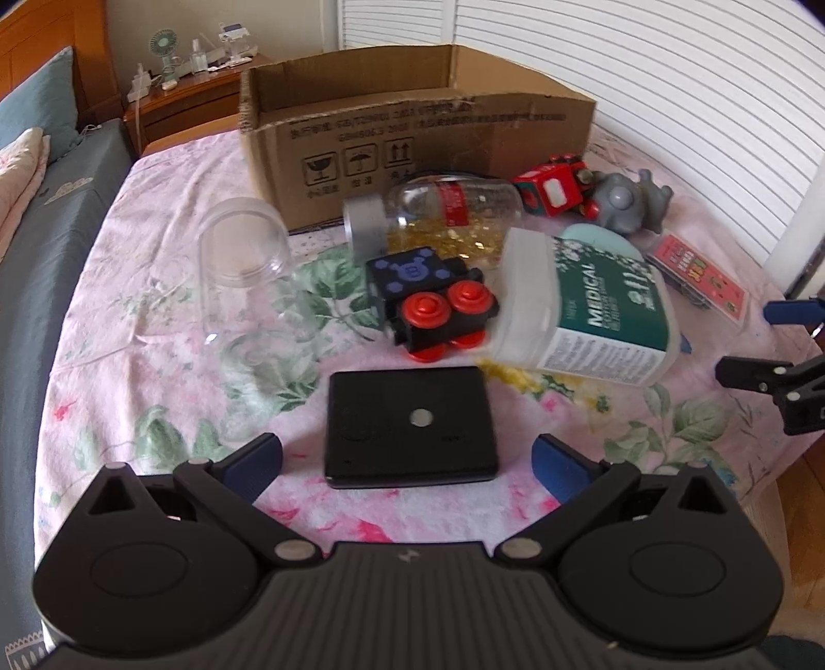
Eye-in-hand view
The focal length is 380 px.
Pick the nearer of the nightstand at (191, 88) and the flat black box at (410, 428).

The flat black box is nearer the lens.

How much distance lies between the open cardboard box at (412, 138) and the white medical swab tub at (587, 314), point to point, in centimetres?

14.7 cm or so.

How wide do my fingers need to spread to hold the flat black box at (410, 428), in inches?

About 2.6 in, judging by the image.

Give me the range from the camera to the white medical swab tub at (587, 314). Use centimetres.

Around 14.1 cm.

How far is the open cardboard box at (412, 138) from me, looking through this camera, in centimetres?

Somewhere near 20.6 cm.

